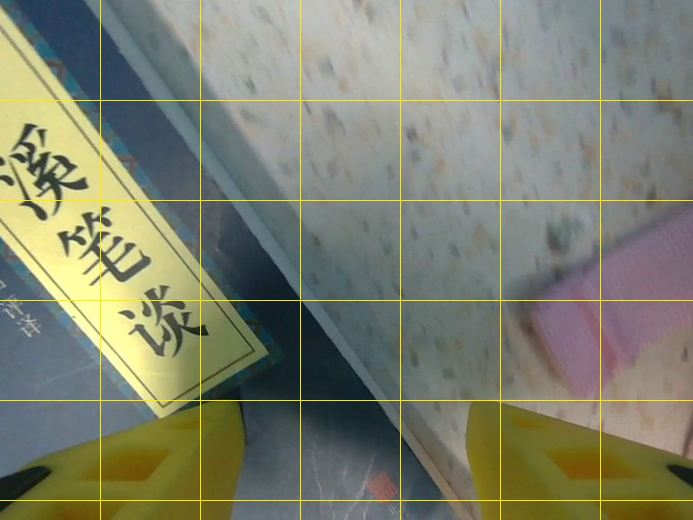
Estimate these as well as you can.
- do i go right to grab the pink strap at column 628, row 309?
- Yes.
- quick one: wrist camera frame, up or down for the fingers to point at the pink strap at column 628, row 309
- Up.
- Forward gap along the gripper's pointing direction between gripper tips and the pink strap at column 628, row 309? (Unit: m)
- About 0.014 m.
